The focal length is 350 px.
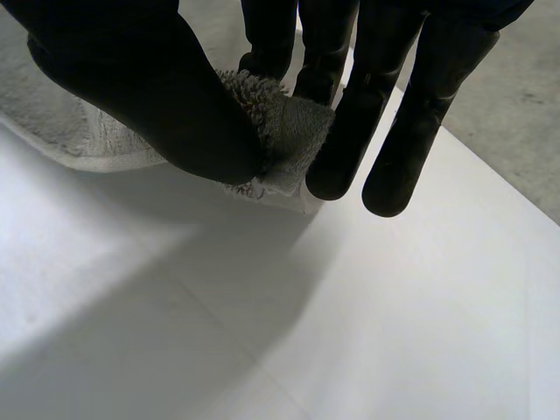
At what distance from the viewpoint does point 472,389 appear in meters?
0.23

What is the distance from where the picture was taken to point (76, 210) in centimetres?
17.4

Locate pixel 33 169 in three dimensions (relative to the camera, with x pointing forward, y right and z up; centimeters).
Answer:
(17.7, -12.6, 2.0)

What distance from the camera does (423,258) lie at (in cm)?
29.7

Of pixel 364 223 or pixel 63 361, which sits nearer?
pixel 63 361

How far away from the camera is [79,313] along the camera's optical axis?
0.15 metres

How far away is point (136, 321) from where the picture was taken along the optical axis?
0.515ft

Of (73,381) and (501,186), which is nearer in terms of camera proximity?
(73,381)

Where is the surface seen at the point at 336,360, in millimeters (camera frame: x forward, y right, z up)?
(193, 33, -86)

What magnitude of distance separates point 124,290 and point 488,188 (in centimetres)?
50.6

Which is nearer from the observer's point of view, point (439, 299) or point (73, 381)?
point (73, 381)

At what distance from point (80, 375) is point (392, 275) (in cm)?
21.0

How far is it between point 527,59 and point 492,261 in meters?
0.32

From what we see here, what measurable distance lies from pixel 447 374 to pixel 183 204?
20.4cm

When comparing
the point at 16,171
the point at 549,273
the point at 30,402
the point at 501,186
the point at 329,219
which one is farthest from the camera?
the point at 501,186

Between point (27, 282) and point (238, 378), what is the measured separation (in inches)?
4.04

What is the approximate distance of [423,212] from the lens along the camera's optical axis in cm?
34.9

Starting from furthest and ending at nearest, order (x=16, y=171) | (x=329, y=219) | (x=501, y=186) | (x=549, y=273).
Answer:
(x=501, y=186)
(x=549, y=273)
(x=329, y=219)
(x=16, y=171)

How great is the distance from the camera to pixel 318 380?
0.593 feet

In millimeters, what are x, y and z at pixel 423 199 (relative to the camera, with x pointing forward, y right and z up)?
(365, 155, 9)

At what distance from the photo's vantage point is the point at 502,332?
0.28 meters

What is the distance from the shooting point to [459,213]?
0.39 meters

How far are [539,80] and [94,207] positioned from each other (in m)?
0.59
